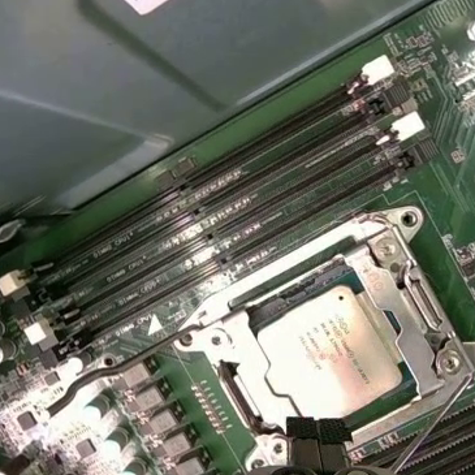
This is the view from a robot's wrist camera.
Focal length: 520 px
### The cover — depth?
The distance from the camera to the cover is 18.0 centimetres.

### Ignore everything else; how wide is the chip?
Edge to edge, the chip spans 4.2 centimetres.

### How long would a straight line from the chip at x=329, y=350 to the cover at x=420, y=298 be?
The distance from the chip to the cover is 3.7 centimetres.

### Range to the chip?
The distance between the lens and the chip is 18.3 centimetres.

